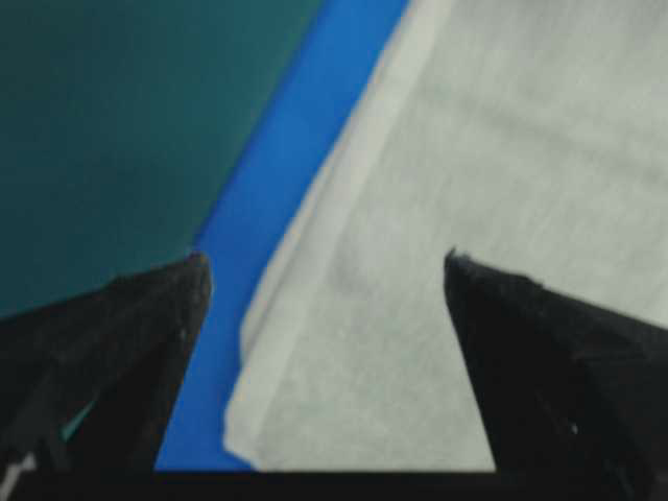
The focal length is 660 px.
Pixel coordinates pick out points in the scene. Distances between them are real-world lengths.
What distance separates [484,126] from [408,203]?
46 mm

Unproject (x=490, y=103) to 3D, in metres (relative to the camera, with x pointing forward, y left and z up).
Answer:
(0.286, -0.072, 0.061)

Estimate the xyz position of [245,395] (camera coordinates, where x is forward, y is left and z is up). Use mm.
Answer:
(279, 32, -62)

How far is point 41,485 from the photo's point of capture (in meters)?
0.087

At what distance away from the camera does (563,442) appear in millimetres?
123

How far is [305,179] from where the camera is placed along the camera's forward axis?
28.8 centimetres

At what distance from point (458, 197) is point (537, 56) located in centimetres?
7.1

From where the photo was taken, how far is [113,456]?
0.405 ft

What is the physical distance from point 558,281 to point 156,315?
19.0cm

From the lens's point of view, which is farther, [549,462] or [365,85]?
[365,85]

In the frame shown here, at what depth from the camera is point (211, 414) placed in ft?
0.933

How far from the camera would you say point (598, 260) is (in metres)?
0.267

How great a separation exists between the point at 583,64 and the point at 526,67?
2.4cm

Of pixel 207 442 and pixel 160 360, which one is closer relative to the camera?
pixel 160 360

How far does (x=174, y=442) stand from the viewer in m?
0.285

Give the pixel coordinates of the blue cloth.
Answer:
(272, 209)

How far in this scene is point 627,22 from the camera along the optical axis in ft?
0.928
